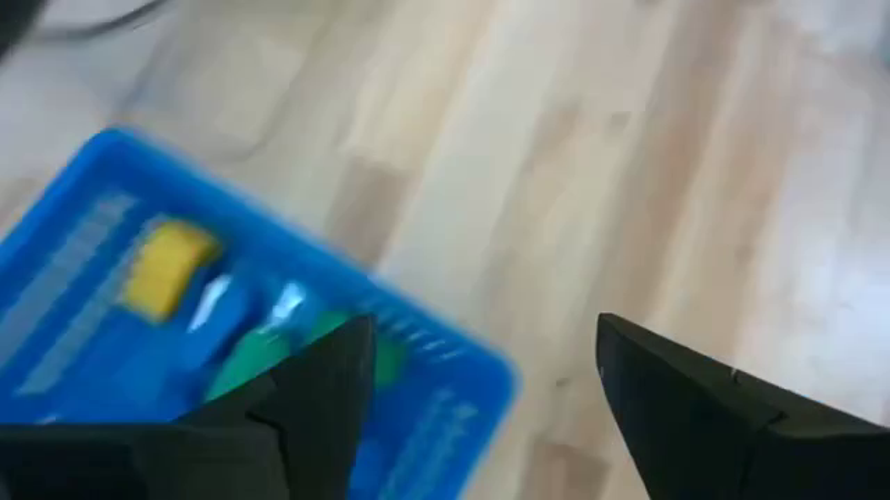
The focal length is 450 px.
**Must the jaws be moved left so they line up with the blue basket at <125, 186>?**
yep

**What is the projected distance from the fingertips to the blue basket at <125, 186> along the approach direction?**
The approach depth from the fingertips to the blue basket at <125, 186> is about 0.049 meters.

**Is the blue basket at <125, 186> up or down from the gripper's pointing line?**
To aim directly at the blue basket at <125, 186>, the end effector must shift, in its own frame, up.

